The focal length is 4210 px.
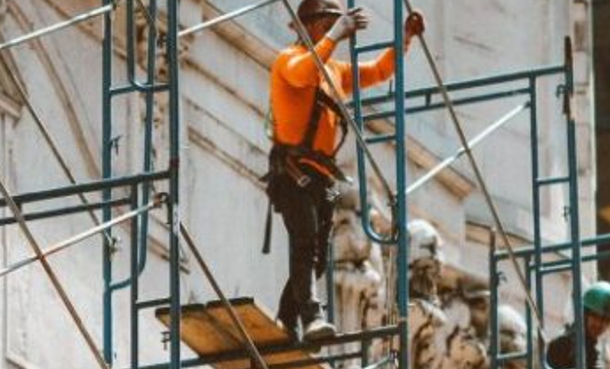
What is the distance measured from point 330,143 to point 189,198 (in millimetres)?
3889

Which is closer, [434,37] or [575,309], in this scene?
[575,309]

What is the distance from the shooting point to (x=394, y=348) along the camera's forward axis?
21.4m

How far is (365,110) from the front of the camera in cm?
2748

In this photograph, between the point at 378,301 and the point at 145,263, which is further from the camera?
the point at 378,301

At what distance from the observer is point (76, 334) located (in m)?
23.6

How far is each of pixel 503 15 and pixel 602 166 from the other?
20.6 metres

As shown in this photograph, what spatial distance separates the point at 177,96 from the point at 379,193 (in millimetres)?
9403

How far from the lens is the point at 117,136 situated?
75.4 feet

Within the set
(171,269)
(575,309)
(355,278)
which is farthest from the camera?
(355,278)

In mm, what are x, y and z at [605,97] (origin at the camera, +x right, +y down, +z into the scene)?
(3788, -1089, 53072)

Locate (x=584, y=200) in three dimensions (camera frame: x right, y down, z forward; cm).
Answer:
(219, 12, 3302)

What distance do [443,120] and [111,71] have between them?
672cm

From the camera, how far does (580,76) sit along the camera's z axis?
33268 millimetres

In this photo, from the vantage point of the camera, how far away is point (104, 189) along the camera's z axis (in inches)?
801

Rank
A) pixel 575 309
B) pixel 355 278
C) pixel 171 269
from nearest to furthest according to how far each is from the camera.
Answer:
1. pixel 171 269
2. pixel 575 309
3. pixel 355 278

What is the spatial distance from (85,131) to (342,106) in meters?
3.71

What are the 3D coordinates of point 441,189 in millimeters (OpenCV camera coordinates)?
(980, 38, 30231)

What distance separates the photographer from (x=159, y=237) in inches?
977

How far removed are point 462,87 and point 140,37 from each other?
2.21 m

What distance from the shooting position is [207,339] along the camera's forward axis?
69.6 ft

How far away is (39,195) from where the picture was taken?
19694 mm

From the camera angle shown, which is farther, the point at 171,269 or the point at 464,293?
the point at 464,293
